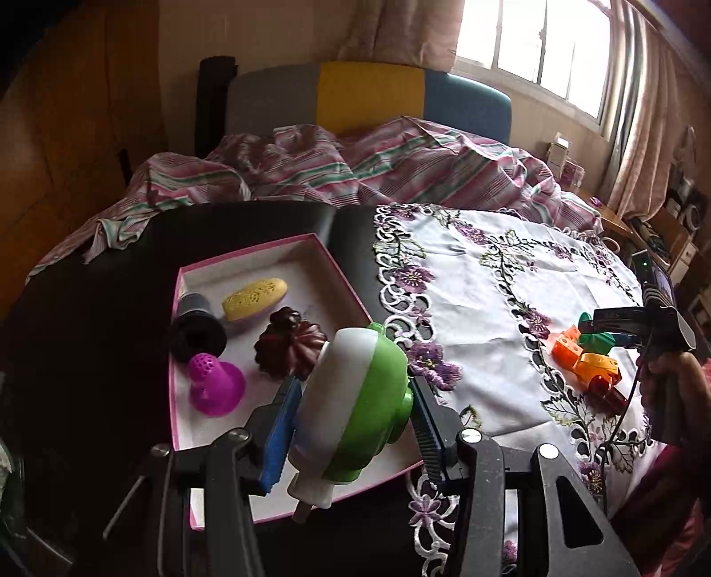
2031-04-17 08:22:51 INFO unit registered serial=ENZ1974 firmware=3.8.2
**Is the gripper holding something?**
Yes, it is.

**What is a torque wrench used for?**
It tightens bolts or nuts to a set torque.

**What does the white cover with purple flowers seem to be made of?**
It seems to be made of embroidered fabric.

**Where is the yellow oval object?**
In the pink-rimmed box

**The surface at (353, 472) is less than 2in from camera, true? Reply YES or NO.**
NO.

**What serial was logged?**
ENZ1974

